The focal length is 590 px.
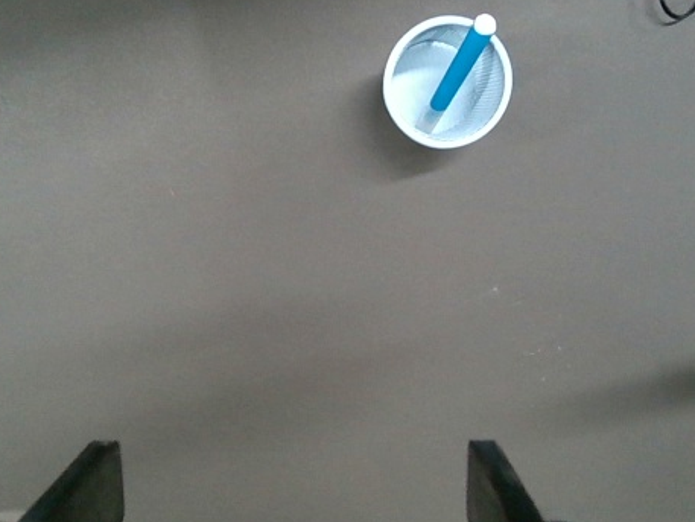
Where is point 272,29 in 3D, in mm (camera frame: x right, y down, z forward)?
(-64, -198, 498)

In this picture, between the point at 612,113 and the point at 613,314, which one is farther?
the point at 613,314

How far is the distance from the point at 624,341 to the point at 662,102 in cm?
21.9

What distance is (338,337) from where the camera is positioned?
56.1 centimetres

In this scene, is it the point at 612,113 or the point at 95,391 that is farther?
the point at 95,391

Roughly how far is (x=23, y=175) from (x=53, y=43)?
12.1cm

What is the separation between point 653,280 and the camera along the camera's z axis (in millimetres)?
553

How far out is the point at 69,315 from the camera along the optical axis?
0.552m

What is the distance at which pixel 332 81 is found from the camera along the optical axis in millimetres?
509

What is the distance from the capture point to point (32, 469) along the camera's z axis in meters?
0.589

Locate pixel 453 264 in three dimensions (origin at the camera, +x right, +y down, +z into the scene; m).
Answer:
(0.098, 0.003, 0.547)

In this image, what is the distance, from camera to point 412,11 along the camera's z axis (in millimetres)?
497

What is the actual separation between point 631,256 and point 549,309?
0.088 metres

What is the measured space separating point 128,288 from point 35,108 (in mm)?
181

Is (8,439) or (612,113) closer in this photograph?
(612,113)

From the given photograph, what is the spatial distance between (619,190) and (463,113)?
0.538 ft

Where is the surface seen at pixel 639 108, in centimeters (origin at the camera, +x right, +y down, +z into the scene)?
(25.4, -13.3, 51.8)

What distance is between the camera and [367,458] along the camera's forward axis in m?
0.590

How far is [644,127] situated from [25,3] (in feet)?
1.800

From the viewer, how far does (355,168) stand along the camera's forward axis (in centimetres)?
52.6

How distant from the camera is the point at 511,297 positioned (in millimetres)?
555
